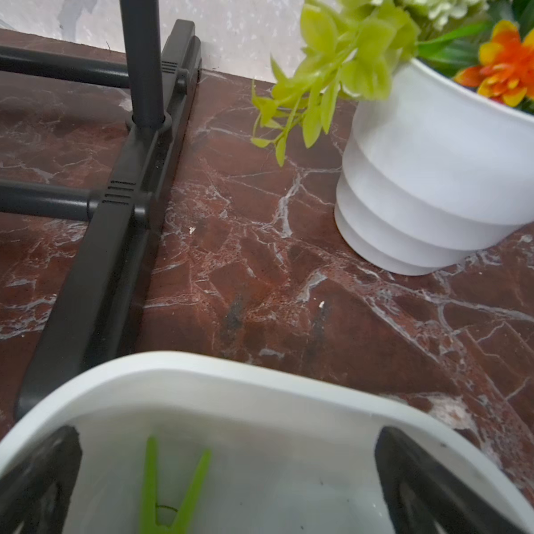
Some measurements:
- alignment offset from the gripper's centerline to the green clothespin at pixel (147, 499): left 3.2 centimetres, down 4.4 centimetres
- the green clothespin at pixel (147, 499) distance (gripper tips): 5.4 centimetres
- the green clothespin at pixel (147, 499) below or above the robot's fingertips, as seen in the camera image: below
